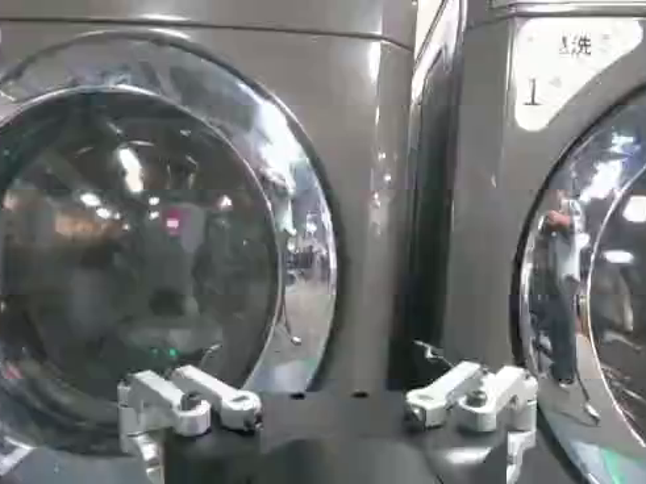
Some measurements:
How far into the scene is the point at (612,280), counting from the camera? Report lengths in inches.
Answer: 20.7 in
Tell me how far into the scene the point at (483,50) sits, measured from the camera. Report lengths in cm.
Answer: 52.1 cm
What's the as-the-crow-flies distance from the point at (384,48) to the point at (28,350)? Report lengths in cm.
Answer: 59.7 cm
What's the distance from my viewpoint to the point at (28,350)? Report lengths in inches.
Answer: 21.3 in
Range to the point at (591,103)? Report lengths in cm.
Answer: 51.0 cm
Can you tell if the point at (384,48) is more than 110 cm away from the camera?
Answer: no
